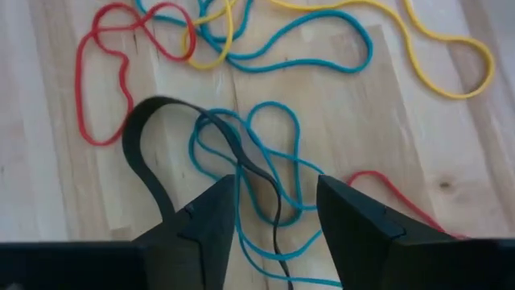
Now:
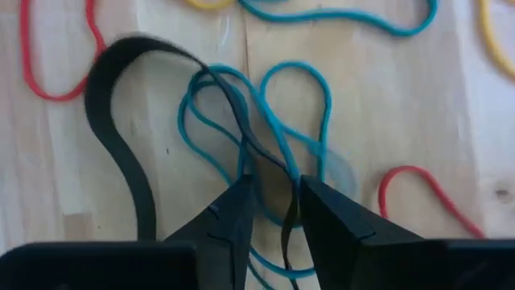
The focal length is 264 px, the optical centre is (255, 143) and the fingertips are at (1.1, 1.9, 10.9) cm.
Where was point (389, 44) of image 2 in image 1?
[341, 80]
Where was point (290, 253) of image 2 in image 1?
[280, 243]
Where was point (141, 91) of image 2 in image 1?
[161, 133]
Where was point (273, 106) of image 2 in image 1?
[258, 134]
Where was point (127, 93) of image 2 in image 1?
[152, 135]
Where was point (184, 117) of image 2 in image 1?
[193, 148]
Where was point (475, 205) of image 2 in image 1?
[424, 197]
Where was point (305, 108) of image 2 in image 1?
[282, 134]
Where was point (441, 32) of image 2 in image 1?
[379, 64]
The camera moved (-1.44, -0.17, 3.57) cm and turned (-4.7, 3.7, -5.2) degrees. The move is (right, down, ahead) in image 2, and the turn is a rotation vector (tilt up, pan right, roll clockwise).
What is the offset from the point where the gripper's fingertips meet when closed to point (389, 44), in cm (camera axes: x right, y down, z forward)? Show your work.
In image 1: (341, 80)
Lens distortion: small
With the camera's turn undone = (341, 80) rotated by (4.7, -3.7, 5.2) degrees = (330, 66)
Parallax in x = 330 − 389 = -59 px
Pixels from centre = 330 − 255 = 75 px
Depth = (focal length × move right − pixels from centre × move ahead) / parallax = (264 × (-1.44) − 75 × 3.57) / (-59) = (-380.16 − 267.75) / (-59) = -647.91 / (-59) = 11.0 cm
Right of the camera = (x − centre x) × depth / focal length = (389 − 255) × 11.0 / 264 = 5.6 cm
Down from the camera = (y − centre y) × depth / focal length = (44 − 143) × 11.0 / 264 = -4.1 cm
From the fingertips = (right, down, depth) − fingertips = (5.6, -4.1, 11.0) − (1.1, 1.9, 10.9) = (4.5, -6.0, 0.1) cm
Between the fingers? no
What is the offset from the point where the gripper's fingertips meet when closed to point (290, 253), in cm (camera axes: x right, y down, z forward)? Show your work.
In image 1: (280, 243)
Lens distortion: small
With the camera's turn undone = (280, 243) rotated by (4.7, -3.7, 5.2) degrees = (255, 220)
Parallax in x = 255 − 290 = -35 px
Pixels from centre = 255 − 255 = 0 px
Depth = (focal length × move right − pixels from centre × move ahead) / parallax = (264 × (-1.44) − 0 × 3.57) / (-35) = (-380.16 − 0) / (-35) = -380.16 / (-35) = 10.9 cm
Right of the camera = (x − centre x) × depth / focal length = (290 − 255) × 10.9 / 264 = 1.4 cm
Down from the camera = (y − centre y) × depth / focal length = (253 − 143) × 10.9 / 264 = 4.5 cm
From the fingertips = (right, down, depth) − fingertips = (1.4, 4.5, 10.9) − (1.1, 1.9, 10.9) = (0.3, 2.6, 0.0) cm
Between the fingers? no
